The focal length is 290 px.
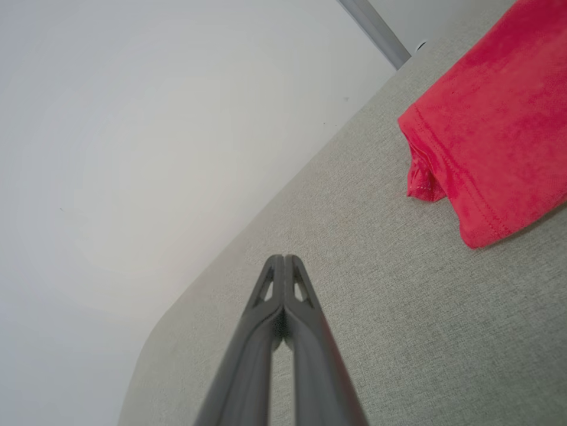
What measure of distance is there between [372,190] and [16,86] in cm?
59.4

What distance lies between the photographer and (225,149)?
0.56 m

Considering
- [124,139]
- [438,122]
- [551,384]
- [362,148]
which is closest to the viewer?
[551,384]

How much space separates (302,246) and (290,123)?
31.3 centimetres

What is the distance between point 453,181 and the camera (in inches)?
7.92

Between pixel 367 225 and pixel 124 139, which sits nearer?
pixel 367 225

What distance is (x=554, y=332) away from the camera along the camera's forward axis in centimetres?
13.7

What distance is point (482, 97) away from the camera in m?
0.20

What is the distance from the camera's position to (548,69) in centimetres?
16.2

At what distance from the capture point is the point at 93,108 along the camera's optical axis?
50.2 centimetres

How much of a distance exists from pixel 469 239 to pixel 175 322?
55.5 cm

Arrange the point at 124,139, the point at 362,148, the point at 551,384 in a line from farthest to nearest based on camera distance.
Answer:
the point at 124,139
the point at 362,148
the point at 551,384

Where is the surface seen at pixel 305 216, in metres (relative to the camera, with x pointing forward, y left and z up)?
(0.365, -0.028, -0.005)

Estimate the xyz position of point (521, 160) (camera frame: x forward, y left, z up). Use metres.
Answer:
(0.165, -0.138, 0.031)

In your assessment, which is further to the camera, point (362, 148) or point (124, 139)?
point (124, 139)

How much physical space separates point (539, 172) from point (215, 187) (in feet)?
1.70

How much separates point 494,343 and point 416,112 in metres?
0.17

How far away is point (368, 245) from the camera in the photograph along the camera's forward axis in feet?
0.84

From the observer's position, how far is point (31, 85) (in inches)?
18.38

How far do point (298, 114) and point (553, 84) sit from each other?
1.427ft

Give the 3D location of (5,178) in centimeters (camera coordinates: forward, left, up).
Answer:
(51.8, 52.2, 6.5)

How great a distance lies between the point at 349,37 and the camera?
1.718 feet

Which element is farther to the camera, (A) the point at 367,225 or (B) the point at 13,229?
(B) the point at 13,229
